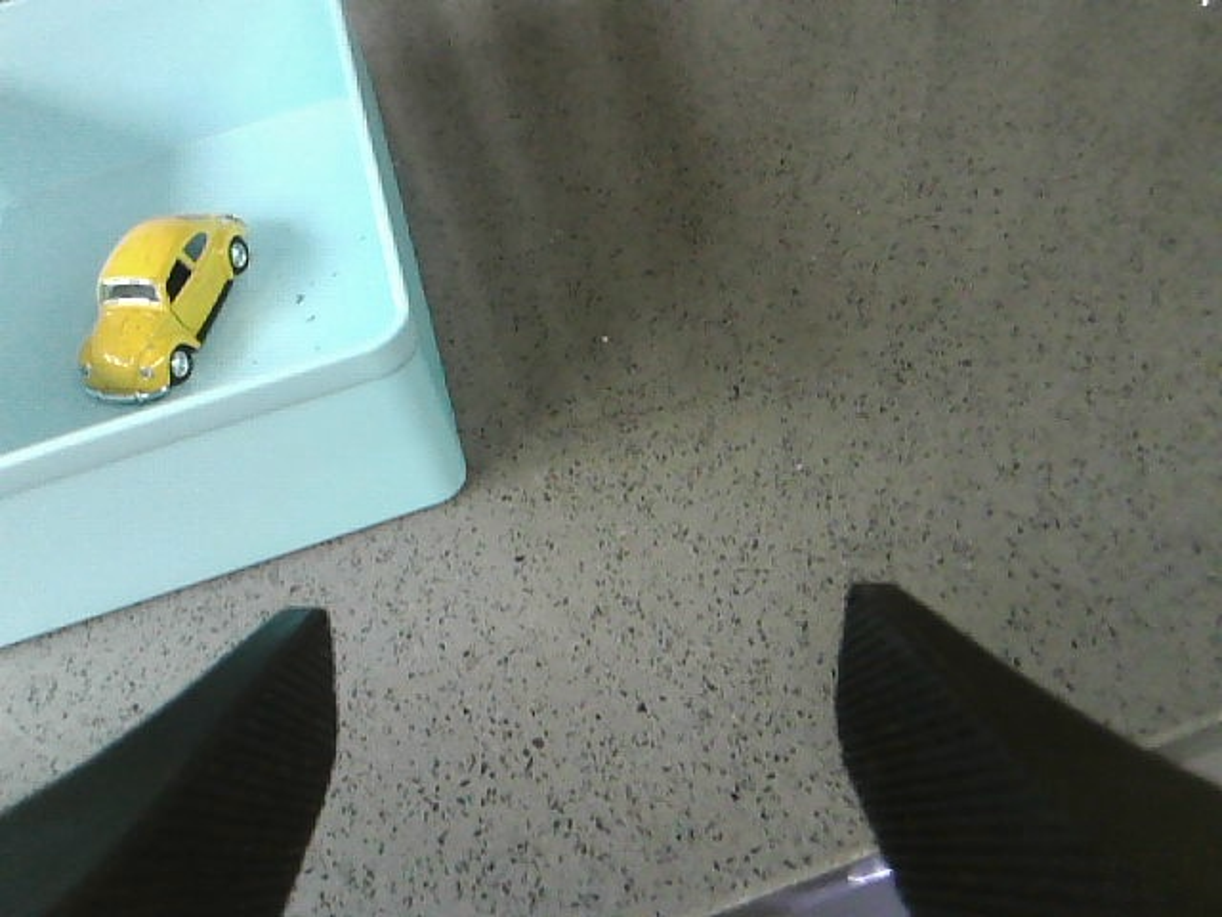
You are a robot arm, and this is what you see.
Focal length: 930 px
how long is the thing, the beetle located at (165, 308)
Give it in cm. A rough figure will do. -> 9 centimetres
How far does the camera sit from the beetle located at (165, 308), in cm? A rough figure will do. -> 42 centimetres
